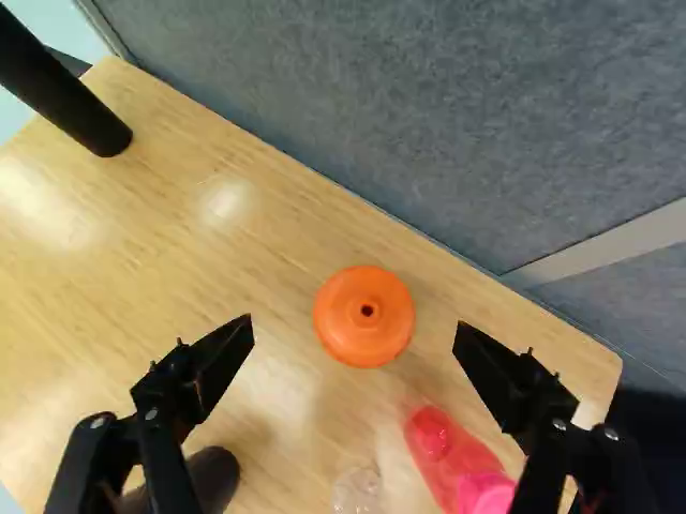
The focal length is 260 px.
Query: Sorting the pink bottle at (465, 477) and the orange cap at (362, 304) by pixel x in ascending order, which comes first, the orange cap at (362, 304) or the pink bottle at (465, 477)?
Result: The orange cap
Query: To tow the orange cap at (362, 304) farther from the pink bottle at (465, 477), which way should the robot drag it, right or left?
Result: Left
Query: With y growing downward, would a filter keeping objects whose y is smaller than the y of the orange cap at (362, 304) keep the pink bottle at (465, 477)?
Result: No
